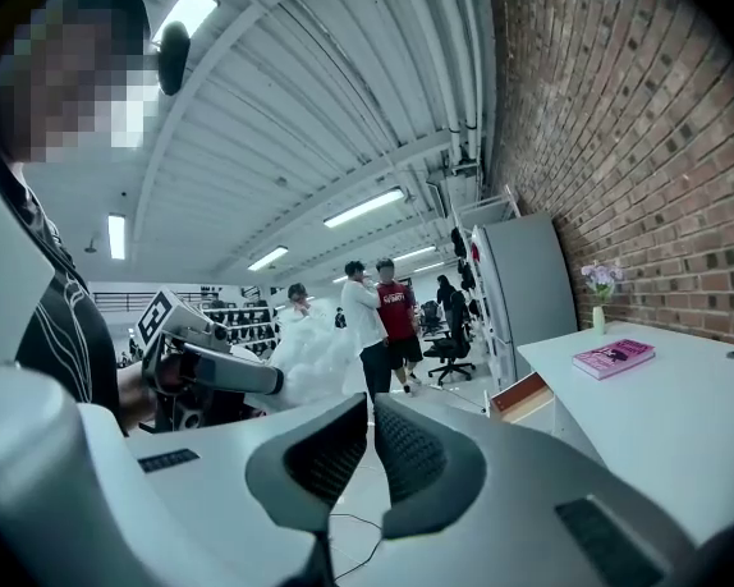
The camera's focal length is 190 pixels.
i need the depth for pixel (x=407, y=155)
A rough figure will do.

approx. 206 cm

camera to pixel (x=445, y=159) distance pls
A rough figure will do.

approx. 238 cm

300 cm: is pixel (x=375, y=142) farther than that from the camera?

no

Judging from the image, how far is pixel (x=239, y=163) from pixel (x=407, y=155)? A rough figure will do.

approx. 199 cm

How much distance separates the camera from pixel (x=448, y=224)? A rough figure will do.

approx. 428 cm

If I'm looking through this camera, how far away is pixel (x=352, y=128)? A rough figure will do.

approx. 173 cm

